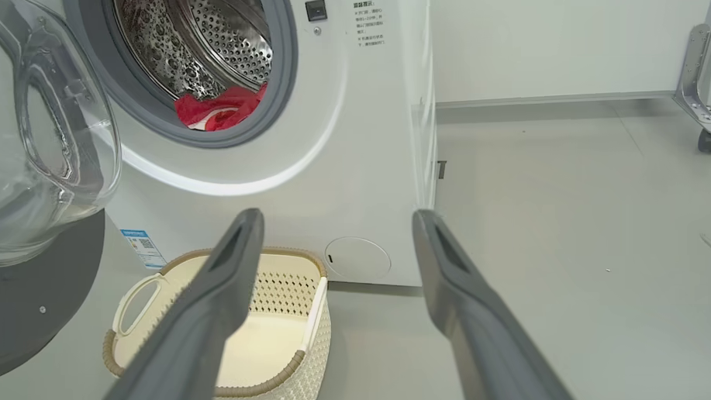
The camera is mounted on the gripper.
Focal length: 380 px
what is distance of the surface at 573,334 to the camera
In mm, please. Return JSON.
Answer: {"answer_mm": 577}
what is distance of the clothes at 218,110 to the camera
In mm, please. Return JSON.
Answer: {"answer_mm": 611}
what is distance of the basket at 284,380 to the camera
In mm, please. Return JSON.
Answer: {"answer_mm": 430}
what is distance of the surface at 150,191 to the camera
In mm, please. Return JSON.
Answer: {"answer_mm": 625}
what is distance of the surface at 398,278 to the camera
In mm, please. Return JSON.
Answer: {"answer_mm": 647}
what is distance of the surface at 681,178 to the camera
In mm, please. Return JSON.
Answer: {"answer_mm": 828}
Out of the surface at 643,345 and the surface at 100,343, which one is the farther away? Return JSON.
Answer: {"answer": "surface at 100,343"}
